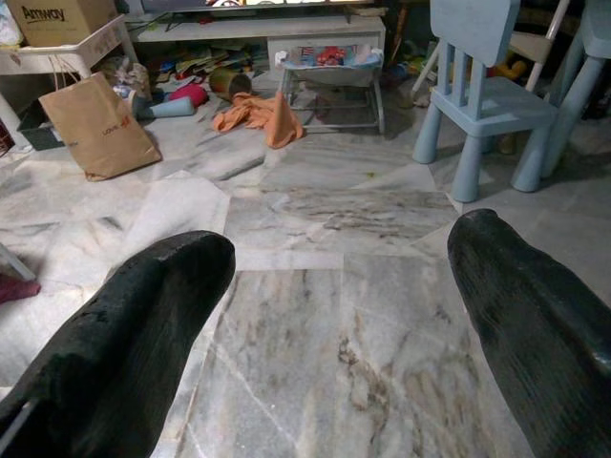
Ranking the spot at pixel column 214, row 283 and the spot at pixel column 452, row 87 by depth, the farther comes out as the spot at pixel column 452, row 87.
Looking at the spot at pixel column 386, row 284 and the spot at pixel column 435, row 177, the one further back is the spot at pixel column 435, row 177.
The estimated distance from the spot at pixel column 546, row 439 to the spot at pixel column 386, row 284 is 40 inches.
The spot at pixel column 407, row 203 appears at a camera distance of 51 inches.
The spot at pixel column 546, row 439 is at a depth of 3 inches.
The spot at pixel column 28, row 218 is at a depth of 53 inches.
